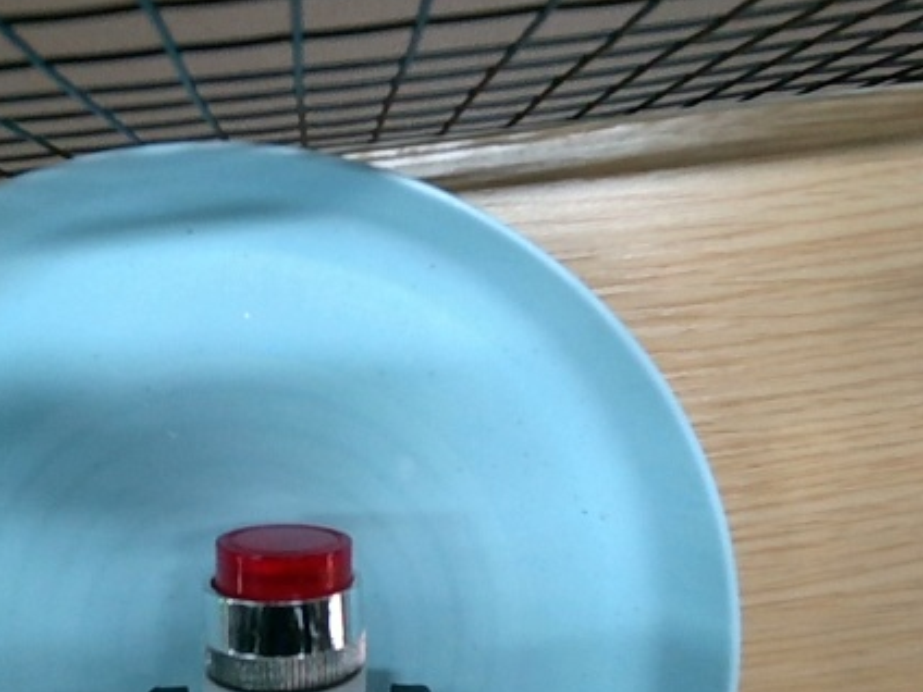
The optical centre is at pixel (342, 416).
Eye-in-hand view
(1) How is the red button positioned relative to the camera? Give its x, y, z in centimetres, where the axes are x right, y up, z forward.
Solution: (-1.0, -2.3, 13.8)
